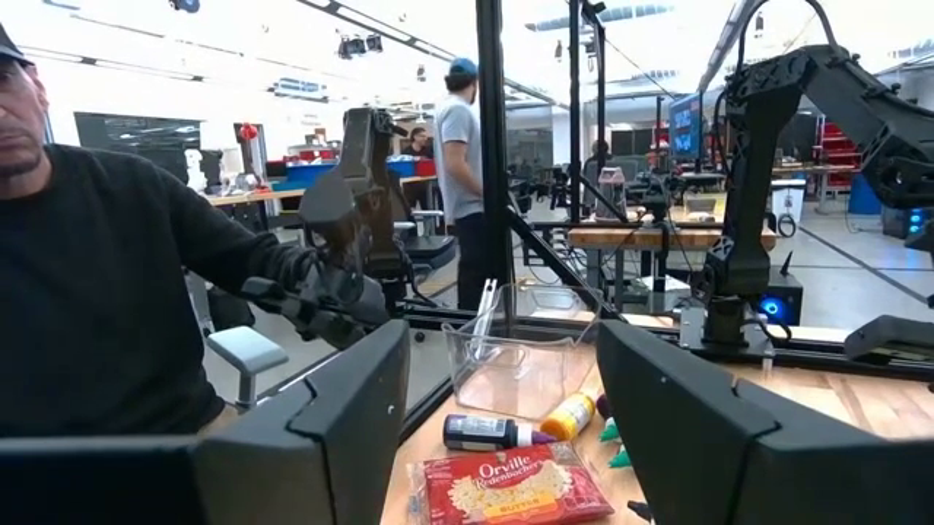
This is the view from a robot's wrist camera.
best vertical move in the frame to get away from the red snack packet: up
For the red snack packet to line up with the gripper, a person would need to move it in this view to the left.
